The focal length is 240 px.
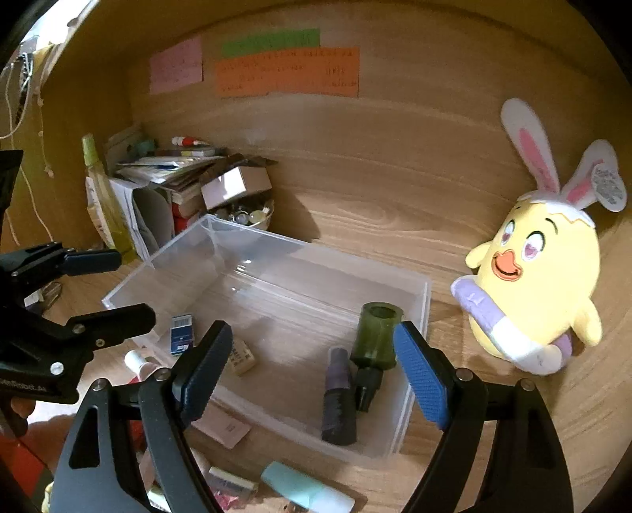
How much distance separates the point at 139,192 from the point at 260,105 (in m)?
0.198

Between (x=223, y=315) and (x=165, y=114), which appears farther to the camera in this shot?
(x=165, y=114)

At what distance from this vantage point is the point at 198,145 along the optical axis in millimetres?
329

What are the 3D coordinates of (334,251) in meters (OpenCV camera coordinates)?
(0.021, -0.010, 0.229)

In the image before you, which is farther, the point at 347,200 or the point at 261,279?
the point at 347,200

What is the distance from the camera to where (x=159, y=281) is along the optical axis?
224 mm

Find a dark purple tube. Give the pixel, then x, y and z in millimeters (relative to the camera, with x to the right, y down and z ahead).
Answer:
(338,399), at (20, 106, 167)

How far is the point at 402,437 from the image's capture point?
0.103m

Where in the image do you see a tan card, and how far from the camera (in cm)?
(224,425), 16.4 cm

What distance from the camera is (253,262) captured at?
287 millimetres

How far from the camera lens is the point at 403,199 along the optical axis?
29.3 cm

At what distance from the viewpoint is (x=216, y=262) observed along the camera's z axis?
303 mm

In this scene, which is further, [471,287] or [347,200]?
[347,200]

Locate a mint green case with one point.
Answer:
(306, 489)

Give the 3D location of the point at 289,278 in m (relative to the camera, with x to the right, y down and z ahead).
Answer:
(-0.025, 0.018, 0.275)

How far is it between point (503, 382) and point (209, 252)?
385 mm

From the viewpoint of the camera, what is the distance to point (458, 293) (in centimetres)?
21.8

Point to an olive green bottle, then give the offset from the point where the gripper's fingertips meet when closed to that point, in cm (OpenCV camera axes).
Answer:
(375, 336), offset (5.3, 2.6, 6.6)

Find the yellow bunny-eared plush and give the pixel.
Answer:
(541, 276)

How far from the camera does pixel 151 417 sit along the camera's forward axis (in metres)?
0.048

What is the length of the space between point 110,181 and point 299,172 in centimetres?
28.5

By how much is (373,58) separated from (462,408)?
31.0 centimetres
